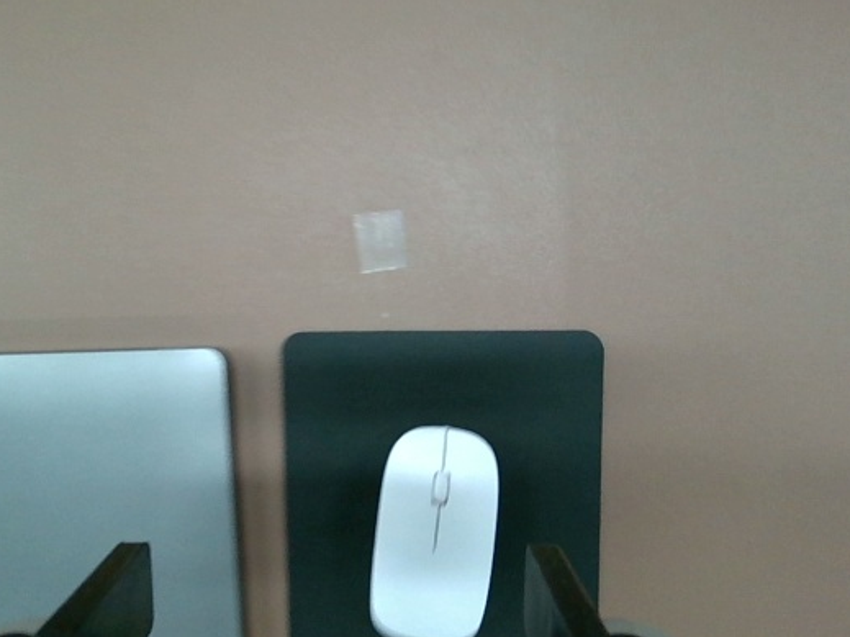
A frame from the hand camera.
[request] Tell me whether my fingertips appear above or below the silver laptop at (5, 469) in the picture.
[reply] Below
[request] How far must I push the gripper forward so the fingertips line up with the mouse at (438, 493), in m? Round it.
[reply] 0.15 meters
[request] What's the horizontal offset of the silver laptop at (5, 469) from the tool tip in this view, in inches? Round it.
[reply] 7 inches to the left
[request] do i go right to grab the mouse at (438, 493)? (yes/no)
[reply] Yes
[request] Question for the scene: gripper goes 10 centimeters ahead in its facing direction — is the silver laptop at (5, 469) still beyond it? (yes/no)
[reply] Yes
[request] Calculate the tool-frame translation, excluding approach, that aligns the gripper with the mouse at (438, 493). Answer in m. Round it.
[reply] 0.04 meters to the right; 0.04 meters down
